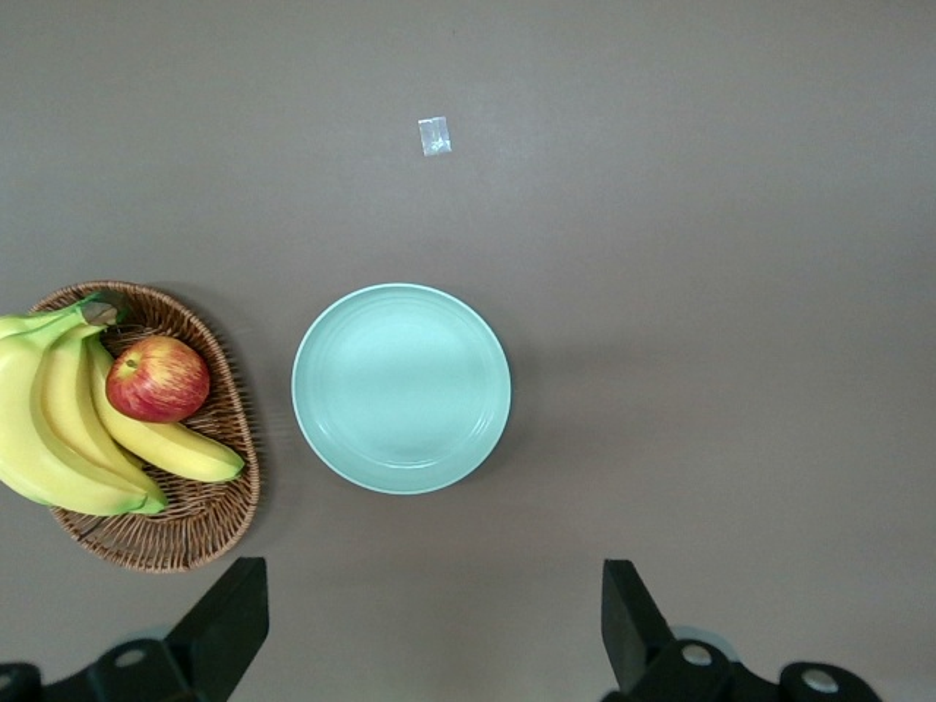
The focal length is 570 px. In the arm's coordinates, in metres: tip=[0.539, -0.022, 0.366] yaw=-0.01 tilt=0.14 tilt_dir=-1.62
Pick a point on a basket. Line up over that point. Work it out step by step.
Basket: pixel (221, 499)
Spot straight below the gripper: (463, 336)
Offset right in the picture: about -0.234 m
Offset up in the picture: about -0.153 m
Picture right, in the arm's axes = (cos(yaw), sin(yaw)) = (cos(-0.01), sin(-0.01)) = (1.000, -0.010)
Picture up, in the arm's axes = (-sin(yaw), cos(yaw)) = (0.010, 1.000)
Move = offset right * picture right + offset up * picture up = -0.234 * (1.000, -0.010) + (-0.153) * (0.010, 1.000) = (-0.236, -0.151) m
Target = tip + move = (0.539, -0.022) + (-0.236, -0.151) = (0.303, -0.173) m
Length of the move = sqrt((-0.236)^2 + (-0.151)^2) = 0.280 m
Lined up to begin with (within 0.02 m)? 0.280 >= 0.02, so no
